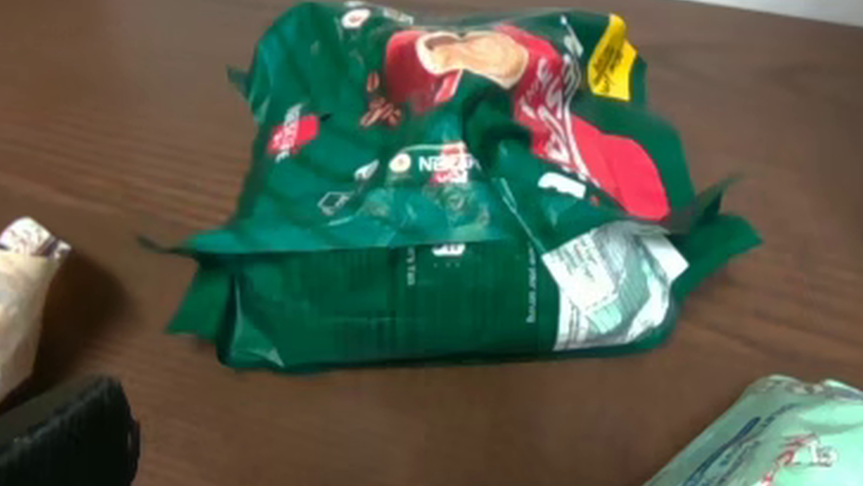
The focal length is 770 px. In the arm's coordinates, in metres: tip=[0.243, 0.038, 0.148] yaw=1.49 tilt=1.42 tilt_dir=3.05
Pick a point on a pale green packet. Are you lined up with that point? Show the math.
Pale green packet: at (819, 461)
Going straight down, the gripper lands: below the image
Offset right in the image: about 0.095 m
Offset up in the image: about 0.068 m
Image right, in the arm's axes = (cos(yaw), sin(yaw)) = (cos(1.49), sin(1.49)) = (0.081, 0.997)
Image up, in the arm's axes = (-sin(yaw), cos(yaw)) = (-0.997, 0.081)
Move = offset right * image right + offset up * image up = 0.095 * (0.081, 0.997) + 0.068 * (-0.997, 0.081) = (-0.060, 0.100) m
Target = tip + move = (0.243, 0.038) + (-0.060, 0.100) = (0.183, 0.138) m
Distance to move = sqrt((-0.060)^2 + 0.100^2) = 0.117 m
Lined up (within 0.02 m)? 0.117 >= 0.02, so no
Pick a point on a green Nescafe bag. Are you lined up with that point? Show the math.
Green Nescafe bag: at (470, 221)
Going straight down, the gripper lands: below the image
Offset right in the image: about -0.006 m
Offset up in the image: about 0.152 m
Image right, in the arm's axes = (cos(yaw), sin(yaw)) = (cos(1.49), sin(1.49)) = (0.081, 0.997)
Image up, in the arm's axes = (-sin(yaw), cos(yaw)) = (-0.997, 0.081)
Move = offset right * image right + offset up * image up = -0.006 * (0.081, 0.997) + 0.152 * (-0.997, 0.081) = (-0.152, 0.006) m
Target = tip + move = (0.243, 0.038) + (-0.152, 0.006) = (0.091, 0.044) m
Distance to move = sqrt((-0.152)^2 + 0.006^2) = 0.152 m
Lined up (within 0.02 m)? 0.152 >= 0.02, so no
